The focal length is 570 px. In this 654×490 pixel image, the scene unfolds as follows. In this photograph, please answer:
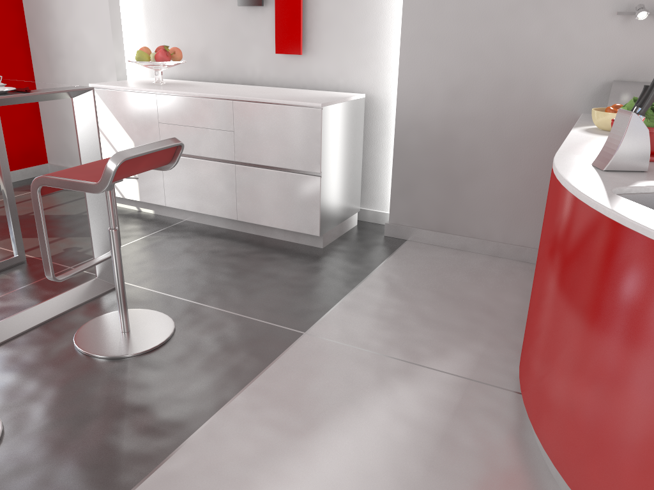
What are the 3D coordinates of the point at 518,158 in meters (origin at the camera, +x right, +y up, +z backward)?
(1.09, 0.49, -3.21)

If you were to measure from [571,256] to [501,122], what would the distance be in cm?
182

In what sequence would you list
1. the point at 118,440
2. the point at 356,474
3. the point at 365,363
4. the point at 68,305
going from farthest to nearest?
the point at 68,305, the point at 365,363, the point at 118,440, the point at 356,474

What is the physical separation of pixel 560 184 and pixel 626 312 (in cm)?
49

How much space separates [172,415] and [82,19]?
3593 mm

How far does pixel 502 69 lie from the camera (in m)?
3.10

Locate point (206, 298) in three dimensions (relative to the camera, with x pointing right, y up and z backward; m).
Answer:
(-0.60, -0.27, -2.82)

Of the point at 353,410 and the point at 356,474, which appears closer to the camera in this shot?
the point at 356,474

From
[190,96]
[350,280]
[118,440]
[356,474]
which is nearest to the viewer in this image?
[356,474]

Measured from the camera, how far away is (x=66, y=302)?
270cm

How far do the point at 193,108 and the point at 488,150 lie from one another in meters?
1.82

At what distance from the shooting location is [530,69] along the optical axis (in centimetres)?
304

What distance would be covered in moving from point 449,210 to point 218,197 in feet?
4.84

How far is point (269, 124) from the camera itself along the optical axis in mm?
3334

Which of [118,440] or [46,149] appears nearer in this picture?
[118,440]

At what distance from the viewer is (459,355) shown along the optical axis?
2380 millimetres

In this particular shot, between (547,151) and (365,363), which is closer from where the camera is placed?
(365,363)

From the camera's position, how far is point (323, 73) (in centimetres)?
381

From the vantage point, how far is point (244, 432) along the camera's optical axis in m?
1.90

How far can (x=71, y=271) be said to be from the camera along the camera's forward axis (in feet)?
7.80

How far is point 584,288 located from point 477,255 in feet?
6.49

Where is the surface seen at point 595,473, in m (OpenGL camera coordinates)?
(0.69, -0.59, -1.46)

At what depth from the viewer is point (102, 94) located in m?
3.87
